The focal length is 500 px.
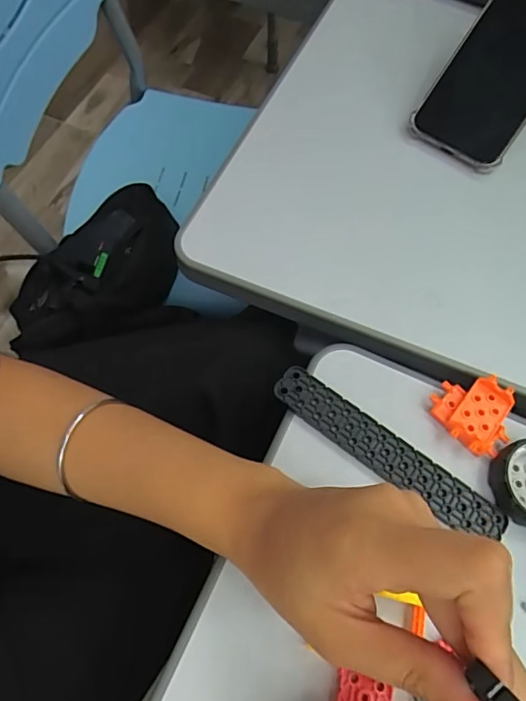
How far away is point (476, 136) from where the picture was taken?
390mm

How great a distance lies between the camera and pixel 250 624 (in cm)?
25.3

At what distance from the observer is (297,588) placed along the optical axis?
0.19 m

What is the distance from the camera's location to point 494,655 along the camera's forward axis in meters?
0.14

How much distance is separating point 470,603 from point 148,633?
307 mm

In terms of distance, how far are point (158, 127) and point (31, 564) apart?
0.78 meters

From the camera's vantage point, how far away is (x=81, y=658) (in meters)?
0.37

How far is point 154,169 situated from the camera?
99.9 cm

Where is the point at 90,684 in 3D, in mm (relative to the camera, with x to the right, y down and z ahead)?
(-123, 240, 364)

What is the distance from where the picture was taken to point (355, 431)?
29.4cm

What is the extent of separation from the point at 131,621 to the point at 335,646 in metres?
0.25

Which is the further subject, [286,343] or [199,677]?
[286,343]

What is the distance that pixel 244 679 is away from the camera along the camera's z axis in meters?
0.25

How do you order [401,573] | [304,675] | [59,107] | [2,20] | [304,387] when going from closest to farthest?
[401,573] < [304,675] < [304,387] < [2,20] < [59,107]

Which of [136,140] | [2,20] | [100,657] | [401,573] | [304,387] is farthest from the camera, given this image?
[136,140]

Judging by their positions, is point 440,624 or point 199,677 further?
point 199,677

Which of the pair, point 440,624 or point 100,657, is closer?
point 440,624

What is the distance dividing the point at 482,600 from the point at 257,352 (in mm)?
247

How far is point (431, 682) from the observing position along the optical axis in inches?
6.33

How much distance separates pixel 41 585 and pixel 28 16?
2.123ft

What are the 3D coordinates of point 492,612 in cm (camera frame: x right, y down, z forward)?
(6.6, 7.5, 14.2)

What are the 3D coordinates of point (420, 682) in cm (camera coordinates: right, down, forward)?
(5.2, 10.9, 16.3)

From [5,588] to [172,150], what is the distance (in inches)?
31.49
